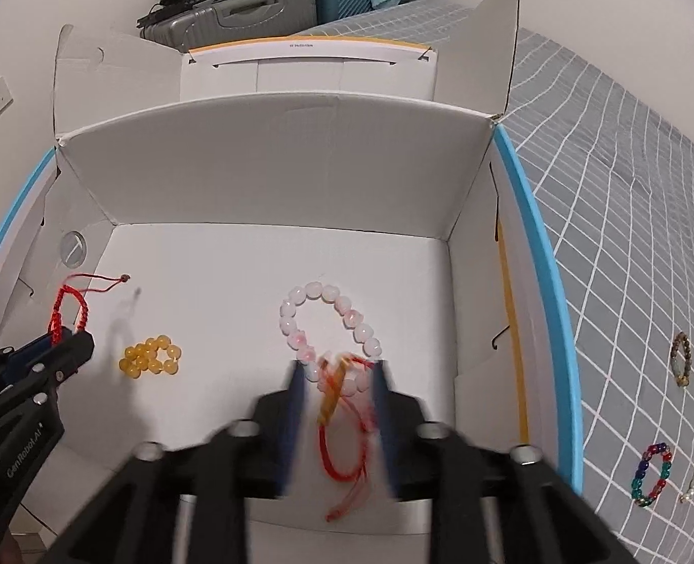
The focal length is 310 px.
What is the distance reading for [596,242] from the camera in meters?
0.27

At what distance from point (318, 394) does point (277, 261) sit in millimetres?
106

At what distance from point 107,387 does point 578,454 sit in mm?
287

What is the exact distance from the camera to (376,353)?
0.20 m

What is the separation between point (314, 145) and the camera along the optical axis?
0.18 metres

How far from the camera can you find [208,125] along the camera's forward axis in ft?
0.56

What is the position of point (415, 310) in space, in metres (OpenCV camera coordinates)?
(0.049, 0.020, 0.220)

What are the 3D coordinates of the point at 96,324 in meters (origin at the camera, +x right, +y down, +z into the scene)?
(-0.219, 0.035, 0.206)

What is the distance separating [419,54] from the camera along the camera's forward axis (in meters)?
0.31

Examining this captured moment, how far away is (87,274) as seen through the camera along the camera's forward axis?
221 millimetres

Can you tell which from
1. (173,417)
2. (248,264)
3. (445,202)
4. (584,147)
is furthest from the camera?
(584,147)

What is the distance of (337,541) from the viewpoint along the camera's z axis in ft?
0.46

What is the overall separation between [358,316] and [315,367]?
0.147 ft

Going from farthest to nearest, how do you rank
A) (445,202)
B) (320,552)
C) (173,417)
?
(445,202) → (173,417) → (320,552)

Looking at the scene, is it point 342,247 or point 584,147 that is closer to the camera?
point 342,247

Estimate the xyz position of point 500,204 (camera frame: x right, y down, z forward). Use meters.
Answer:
(0.081, -0.041, 0.146)

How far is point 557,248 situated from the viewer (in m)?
0.26

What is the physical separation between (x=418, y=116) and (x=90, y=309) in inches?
11.97

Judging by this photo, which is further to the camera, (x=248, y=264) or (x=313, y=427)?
(x=248, y=264)

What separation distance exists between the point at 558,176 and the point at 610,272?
0.500ft

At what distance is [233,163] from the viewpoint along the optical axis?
19.8 centimetres

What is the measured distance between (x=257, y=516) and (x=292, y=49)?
1.558 ft
